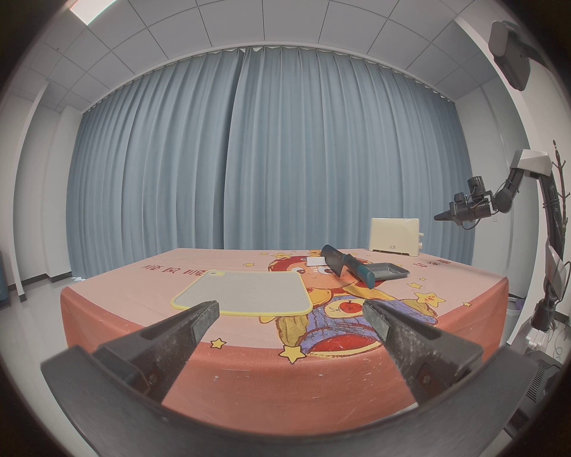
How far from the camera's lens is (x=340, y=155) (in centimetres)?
122.7

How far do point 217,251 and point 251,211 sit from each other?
1.840 ft

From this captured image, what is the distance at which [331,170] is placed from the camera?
1.202 meters

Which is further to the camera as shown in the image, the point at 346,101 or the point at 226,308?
the point at 346,101

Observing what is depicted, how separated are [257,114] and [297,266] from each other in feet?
4.240

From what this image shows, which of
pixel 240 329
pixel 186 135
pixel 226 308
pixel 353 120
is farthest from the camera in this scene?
pixel 353 120

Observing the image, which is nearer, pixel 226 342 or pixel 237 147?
pixel 226 342

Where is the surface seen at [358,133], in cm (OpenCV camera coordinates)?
(65.6, -87.6, 120.4)

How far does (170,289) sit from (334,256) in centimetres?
41.0

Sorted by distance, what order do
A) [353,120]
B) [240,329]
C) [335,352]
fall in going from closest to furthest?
1. [335,352]
2. [240,329]
3. [353,120]

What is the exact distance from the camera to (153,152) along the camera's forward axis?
42.84 inches

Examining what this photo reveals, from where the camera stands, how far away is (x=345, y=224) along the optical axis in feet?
4.071

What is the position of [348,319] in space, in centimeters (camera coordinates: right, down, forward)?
(9.4, 13.8, 20.5)

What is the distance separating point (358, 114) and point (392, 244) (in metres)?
1.317

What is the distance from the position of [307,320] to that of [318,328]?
0.023 m

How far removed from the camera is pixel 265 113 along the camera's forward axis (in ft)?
3.747

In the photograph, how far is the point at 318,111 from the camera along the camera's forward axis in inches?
46.28

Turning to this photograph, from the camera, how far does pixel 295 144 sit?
1.172m

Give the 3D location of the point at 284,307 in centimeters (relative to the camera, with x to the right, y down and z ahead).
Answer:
(-0.3, 13.1, 24.1)

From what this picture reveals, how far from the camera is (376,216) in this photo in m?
1.255

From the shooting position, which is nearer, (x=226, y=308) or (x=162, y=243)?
(x=226, y=308)

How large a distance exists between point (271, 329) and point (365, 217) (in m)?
1.312

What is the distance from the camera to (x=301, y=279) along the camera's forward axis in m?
0.361
